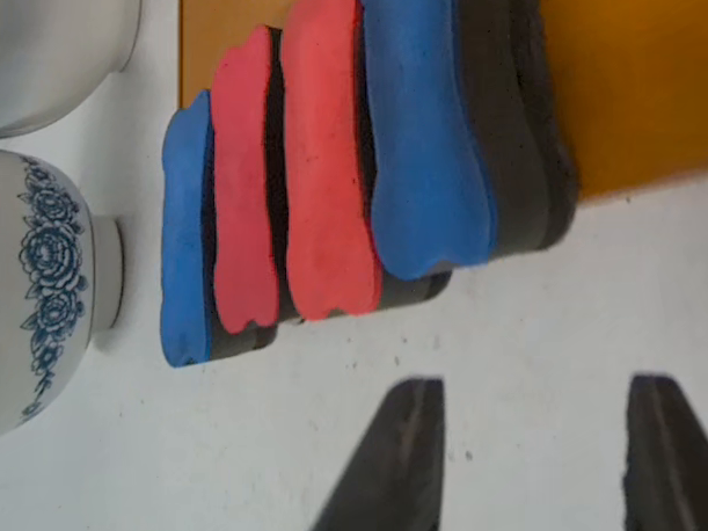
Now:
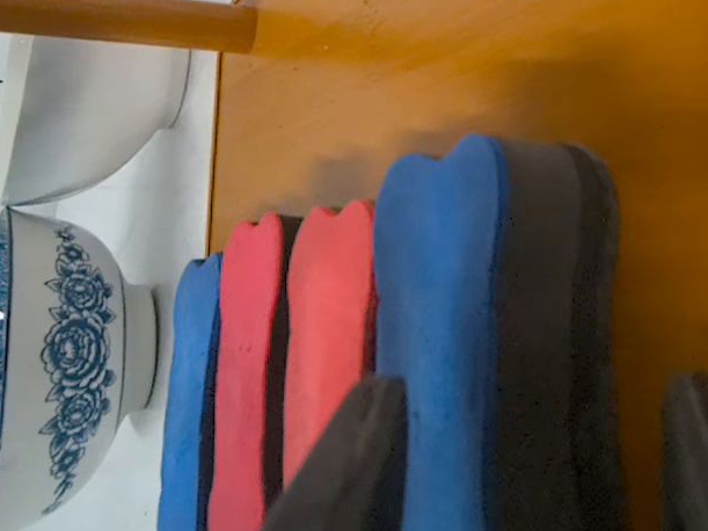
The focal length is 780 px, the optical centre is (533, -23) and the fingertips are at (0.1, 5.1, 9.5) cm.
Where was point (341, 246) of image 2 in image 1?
[327, 3]
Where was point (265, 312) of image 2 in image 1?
[259, 94]
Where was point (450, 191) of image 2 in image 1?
out of view
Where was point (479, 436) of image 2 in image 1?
[448, 61]
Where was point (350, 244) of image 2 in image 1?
out of view
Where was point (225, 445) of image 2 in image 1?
[227, 220]
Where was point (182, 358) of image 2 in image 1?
[175, 186]
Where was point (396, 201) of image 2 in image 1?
out of view
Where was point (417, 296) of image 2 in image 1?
out of view
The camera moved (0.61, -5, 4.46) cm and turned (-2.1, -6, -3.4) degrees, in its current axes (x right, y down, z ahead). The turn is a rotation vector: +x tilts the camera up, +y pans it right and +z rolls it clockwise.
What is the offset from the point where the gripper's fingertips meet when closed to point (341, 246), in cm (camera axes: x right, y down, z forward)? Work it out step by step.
In image 1: (327, 3)
Lens distortion: small
Without the rotation = (327, 3) rotated by (2.1, 6, 3.4) degrees = (412, -35)
Disparity in y = -35 - 246 = -281 px
Pixels from centre = -35 - (-23) = -12 px
Depth = (focal length · move down - pixels from centre · move ahead) / disparity = (780 · (-5) - (-12) · 4.46) / (-281) = (-3900 - (-53.52)) / (-281) = -3846.48 / (-281) = 13.7 cm
Right of the camera ≈ -3.4 cm
Down from the camera ≈ 4.4 cm
Offset = (right, down, depth) - fingertips = (-3.4, 4.4, 13.7) - (0.1, 5.1, 9.5) = (-3.5, -0.7, 4.2) cm
If I closed now, would that point be between the fingertips? no
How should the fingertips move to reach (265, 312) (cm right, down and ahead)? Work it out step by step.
In image 1: (259, 94)
Lens distortion: small
Without the rotation = (259, 94) rotated by (2.1, 6, 3.4) degrees = (343, 48)
Disparity in y = 48 - 312 = -264 px
Pixels from centre = 48 - (-23) = 71 px
Depth = (focal length · move down - pixels from centre · move ahead) / disparity = (780 · (-5) - 71 · 4.46) / (-264) = (-3900 - 316.66) / (-264) = -4216.66 / (-264) = 16.0 cm
Right of the camera ≈ -5.5 cm
Down from the camera ≈ 6.4 cm
Offset = (right, down, depth) - fingertips = (-5.5, 6.4, 16.0) - (0.1, 5.1, 9.5) = (-5.6, 1.3, 6.5) cm
If I closed now, would that point be between the fingertips? no
